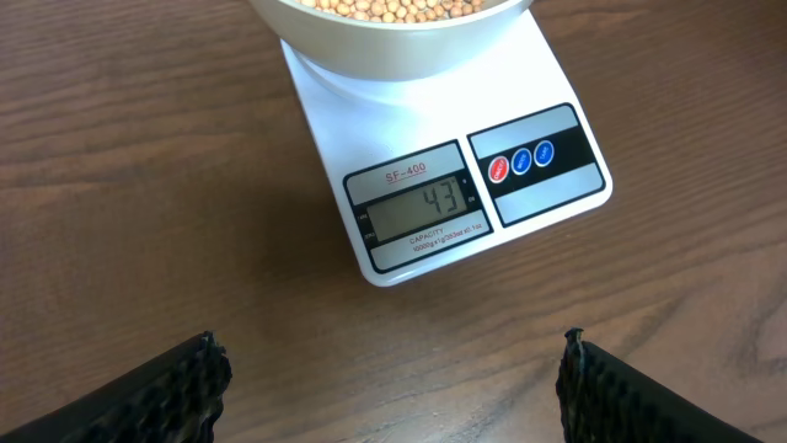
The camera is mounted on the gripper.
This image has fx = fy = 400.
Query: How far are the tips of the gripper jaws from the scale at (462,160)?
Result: 5.8 in, roughly.
